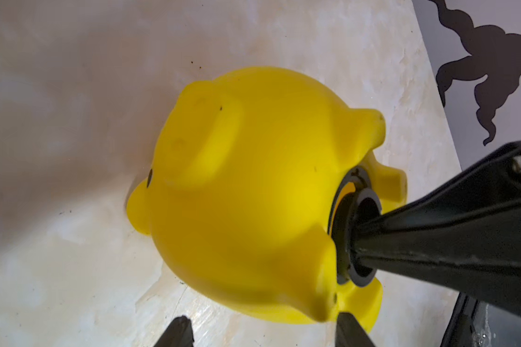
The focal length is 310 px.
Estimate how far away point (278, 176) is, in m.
0.103
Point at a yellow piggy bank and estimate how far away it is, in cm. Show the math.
Location: (261, 141)
Opposite edges: (229, 306), (332, 92)
Size in the image = √((332 - 229)² + (306 - 92)²) = 237 px
Actual size ≈ 8.3 cm
Depth = focal length × actual size / size in the image = 310 × 8.3 / 237 = 10.9 cm
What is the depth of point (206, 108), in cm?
11.1
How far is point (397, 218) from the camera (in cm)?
11.7
